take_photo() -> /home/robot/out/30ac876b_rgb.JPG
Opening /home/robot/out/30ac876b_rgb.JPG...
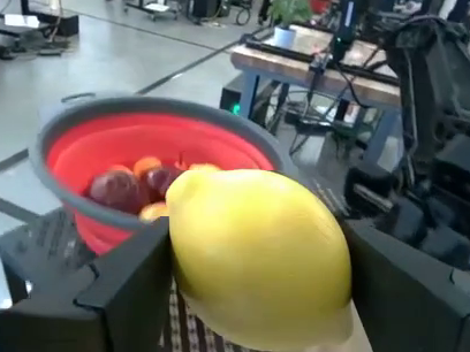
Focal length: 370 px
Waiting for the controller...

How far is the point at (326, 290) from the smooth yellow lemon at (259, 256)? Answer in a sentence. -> The straight-line distance between the point at (326, 290) and the smooth yellow lemon at (259, 256) is 1.8 centimetres.
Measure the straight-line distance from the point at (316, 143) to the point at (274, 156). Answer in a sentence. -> The 3D distance between the point at (316, 143) and the point at (274, 156) comes to 233.1 centimetres.
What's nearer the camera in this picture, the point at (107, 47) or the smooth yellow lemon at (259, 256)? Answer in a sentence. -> Looking at the point at (107, 47) and the smooth yellow lemon at (259, 256), what sits nearer the lens is the smooth yellow lemon at (259, 256).
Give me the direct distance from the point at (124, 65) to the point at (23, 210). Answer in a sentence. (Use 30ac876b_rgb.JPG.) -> The Euclidean distance from the point at (124, 65) to the point at (23, 210) measures 228.2 centimetres.
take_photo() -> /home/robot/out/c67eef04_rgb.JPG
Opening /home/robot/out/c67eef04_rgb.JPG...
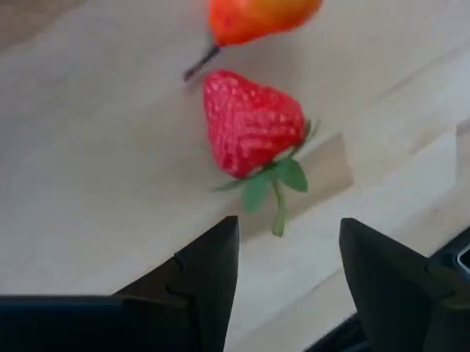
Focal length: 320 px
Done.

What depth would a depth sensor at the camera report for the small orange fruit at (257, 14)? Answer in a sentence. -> The small orange fruit at (257, 14) sits 8.0 centimetres from the camera.
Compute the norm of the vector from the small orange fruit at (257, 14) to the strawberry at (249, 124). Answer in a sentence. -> The distance of the small orange fruit at (257, 14) from the strawberry at (249, 124) is about 2.8 centimetres.
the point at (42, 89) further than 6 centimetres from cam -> yes
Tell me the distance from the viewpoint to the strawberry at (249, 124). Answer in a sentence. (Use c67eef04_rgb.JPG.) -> The strawberry at (249, 124) is at a depth of 9.0 centimetres.
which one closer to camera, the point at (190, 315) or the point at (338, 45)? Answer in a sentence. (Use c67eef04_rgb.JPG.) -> Weighing the point at (190, 315) against the point at (338, 45) for camera distance, the nearer is the point at (190, 315).
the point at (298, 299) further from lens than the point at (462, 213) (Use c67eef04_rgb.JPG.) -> no
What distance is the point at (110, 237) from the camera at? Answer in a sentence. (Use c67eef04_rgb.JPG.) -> The range from the camera to the point at (110, 237) is 11.6 centimetres.
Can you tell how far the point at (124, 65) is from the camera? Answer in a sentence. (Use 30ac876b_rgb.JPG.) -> From where the picture was taken, the point at (124, 65) is about 364.9 centimetres away.
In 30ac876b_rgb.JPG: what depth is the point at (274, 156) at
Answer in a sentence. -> From where the picture was taken, the point at (274, 156) is about 32.8 centimetres away.
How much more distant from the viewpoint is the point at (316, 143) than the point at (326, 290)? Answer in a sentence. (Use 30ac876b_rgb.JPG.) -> With the point at (326, 290) set to zero depth, the point at (316, 143) sits at 250.4 centimetres.
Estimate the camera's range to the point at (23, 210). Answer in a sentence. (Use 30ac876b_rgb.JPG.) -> Along the camera's viewing axis, the point at (23, 210) is 174.5 centimetres out.
